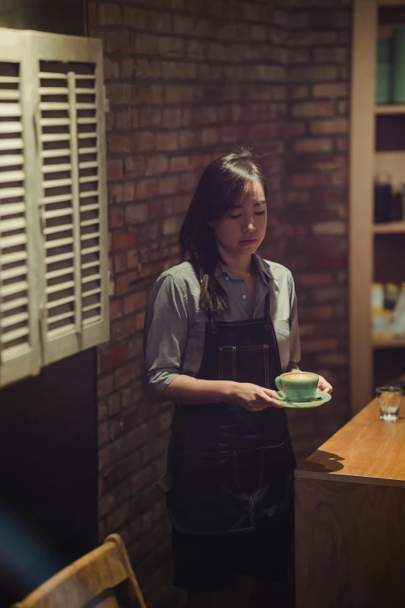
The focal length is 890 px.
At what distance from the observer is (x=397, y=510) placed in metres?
2.43

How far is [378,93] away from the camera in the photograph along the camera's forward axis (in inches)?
165

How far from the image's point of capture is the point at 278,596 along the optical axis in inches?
106

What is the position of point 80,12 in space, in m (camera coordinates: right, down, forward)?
(-0.37, -0.88, 2.68)

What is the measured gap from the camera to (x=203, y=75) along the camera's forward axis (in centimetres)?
357

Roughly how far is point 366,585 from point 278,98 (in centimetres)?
235

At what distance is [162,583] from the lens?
3.43 m

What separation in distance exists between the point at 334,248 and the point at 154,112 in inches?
55.0

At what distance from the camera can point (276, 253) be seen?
4172 mm

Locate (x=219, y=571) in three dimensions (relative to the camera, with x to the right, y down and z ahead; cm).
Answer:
(5, 76, 255)

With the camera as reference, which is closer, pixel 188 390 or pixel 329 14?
pixel 188 390

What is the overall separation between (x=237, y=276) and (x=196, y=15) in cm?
138

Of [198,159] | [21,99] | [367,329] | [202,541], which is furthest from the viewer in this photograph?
[367,329]

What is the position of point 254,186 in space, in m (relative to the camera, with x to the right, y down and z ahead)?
(0.14, -0.33, 2.48)

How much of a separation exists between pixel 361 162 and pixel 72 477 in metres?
2.18

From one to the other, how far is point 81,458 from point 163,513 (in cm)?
77

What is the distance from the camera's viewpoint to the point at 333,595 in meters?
2.52

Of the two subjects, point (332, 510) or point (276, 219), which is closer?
point (332, 510)

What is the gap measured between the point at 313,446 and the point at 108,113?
2.15 metres

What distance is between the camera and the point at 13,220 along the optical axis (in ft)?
7.11

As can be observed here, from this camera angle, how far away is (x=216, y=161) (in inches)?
99.0

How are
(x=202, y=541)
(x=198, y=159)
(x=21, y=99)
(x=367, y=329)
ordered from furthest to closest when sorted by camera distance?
(x=367, y=329), (x=198, y=159), (x=202, y=541), (x=21, y=99)

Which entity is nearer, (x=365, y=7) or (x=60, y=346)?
(x=60, y=346)
